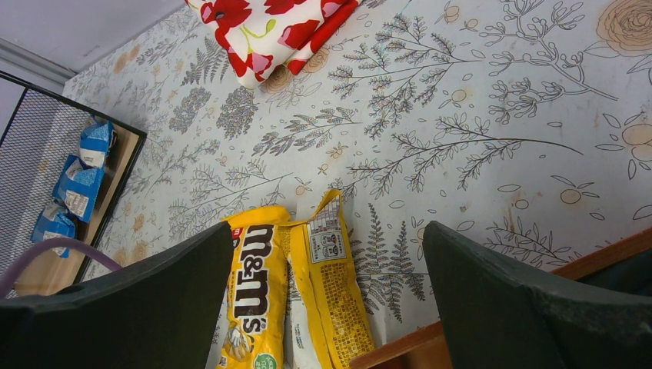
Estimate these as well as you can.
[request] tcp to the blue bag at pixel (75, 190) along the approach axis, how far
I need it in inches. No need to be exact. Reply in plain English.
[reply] Looking down the gripper's axis, the fingertips are behind the blue bag at pixel (75, 190) by 7 inches.
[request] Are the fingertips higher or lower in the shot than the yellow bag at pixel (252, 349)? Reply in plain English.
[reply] In the shot, the fingertips appear higher than the yellow bag at pixel (252, 349).
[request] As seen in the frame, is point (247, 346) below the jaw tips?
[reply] Yes.
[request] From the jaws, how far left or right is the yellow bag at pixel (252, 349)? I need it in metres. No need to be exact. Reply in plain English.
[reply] The horizontal offset in the image from the tool tip to the yellow bag at pixel (252, 349) is 0.05 metres left.
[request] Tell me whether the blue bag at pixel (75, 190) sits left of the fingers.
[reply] Yes
